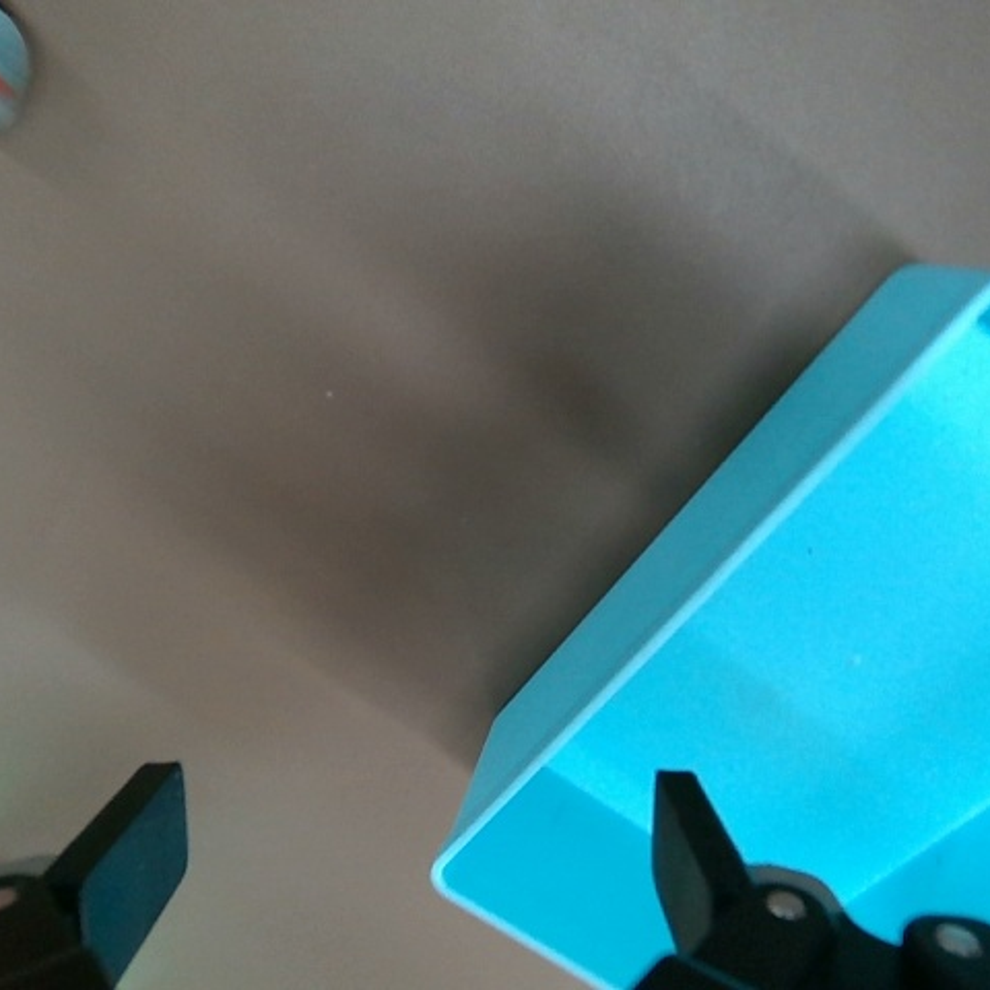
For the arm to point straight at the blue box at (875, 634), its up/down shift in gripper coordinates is 2.7cm down.
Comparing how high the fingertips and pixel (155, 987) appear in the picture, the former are higher.
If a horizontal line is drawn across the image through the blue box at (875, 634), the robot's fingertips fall below it.
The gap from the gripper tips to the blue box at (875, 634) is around 28.4cm.
